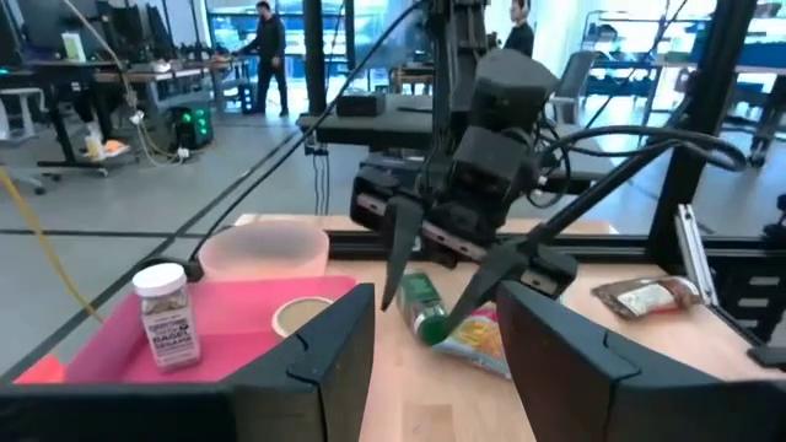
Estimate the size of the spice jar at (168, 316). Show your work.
Real size ~ 11.0 cm
Edge pixels: (156, 264), (180, 365)
Apparent size = sqrt((180 - 156)**2 + (365 - 264)**2) = 104 px
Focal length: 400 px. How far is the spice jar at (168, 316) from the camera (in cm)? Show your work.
Distance = focal length * real size / apparent size = 400 * 11.0 / 104 = 42.3 cm
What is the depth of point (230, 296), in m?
0.465
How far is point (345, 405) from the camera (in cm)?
7.3
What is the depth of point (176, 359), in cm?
41.2
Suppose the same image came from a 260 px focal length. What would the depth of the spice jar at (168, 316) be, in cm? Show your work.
Distance = focal length * real size / apparent size = 260 * 11.0 / 104 = 27.5 cm
